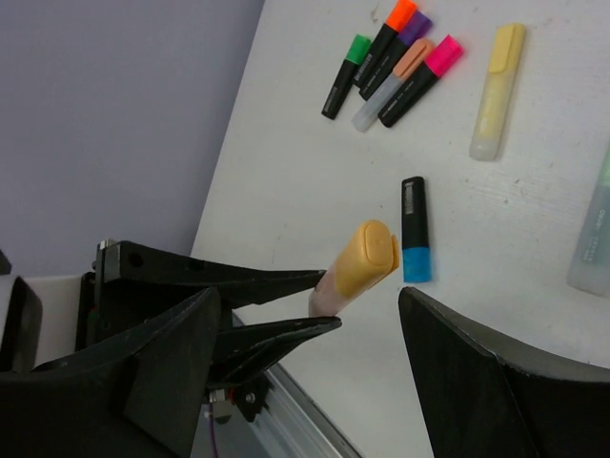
To tap the blocky bright blue cap at (416, 258) on the edge farthest from the gripper, which edge should the gripper aim for, right or left as seen by the camera?
=> right
If the image were mirrored left to right before planning, on which side, left or right, would the blocky bright blue cap at (416, 258) appear?
=> left
